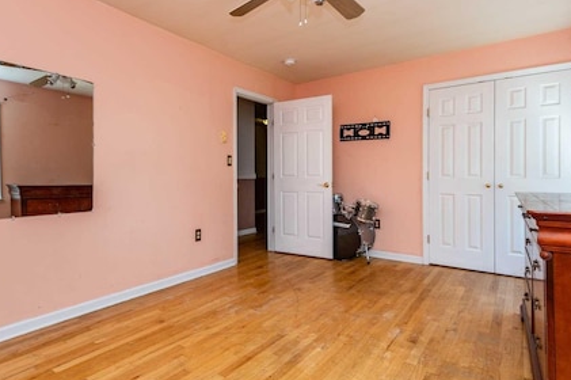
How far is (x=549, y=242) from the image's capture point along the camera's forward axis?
144 centimetres

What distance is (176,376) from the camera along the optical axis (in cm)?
185

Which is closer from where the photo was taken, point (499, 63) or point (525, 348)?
point (525, 348)

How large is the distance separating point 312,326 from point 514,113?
299cm

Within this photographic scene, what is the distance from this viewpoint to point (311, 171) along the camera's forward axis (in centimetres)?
450

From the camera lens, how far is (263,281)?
3.50m

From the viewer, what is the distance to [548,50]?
3678 millimetres

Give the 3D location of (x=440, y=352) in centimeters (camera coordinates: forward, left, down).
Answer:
(226, -89, 95)

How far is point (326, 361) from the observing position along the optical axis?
2083 millimetres

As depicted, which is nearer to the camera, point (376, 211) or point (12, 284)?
point (12, 284)

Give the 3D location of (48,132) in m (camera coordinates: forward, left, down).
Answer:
(2.35, 1.71, -0.41)

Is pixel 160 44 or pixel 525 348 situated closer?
pixel 525 348

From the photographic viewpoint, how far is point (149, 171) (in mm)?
3088

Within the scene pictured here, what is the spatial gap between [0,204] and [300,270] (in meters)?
2.79

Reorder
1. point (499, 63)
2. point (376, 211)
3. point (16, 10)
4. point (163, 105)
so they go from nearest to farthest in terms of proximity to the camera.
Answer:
point (16, 10) < point (163, 105) < point (499, 63) < point (376, 211)

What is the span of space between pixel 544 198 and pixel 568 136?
2048 mm

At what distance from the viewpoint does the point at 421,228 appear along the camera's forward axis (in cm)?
436

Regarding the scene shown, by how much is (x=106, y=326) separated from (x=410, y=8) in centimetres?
332

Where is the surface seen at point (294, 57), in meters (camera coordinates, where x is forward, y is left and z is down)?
(4.03, -0.08, -1.51)

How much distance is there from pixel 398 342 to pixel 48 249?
2430 mm

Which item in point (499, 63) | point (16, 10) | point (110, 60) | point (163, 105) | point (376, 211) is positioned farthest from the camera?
point (376, 211)

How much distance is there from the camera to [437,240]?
4.29 meters

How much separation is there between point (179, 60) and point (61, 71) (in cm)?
119
